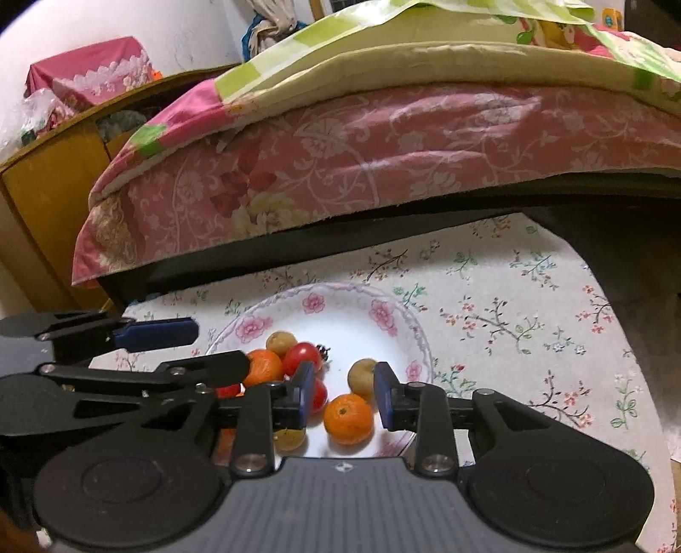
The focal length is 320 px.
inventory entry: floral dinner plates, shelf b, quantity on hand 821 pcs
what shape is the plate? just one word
round
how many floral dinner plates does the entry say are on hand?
the entry lists 821 pcs on hand.
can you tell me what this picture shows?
a black gripper is reaching toward a plate of fruit and tomatoes on a floral cloth, with a bed covered in pink floral bedding behind it.
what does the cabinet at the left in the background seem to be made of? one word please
wood
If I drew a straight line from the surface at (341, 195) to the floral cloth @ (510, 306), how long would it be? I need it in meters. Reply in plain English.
Best guess: 0.183 m.
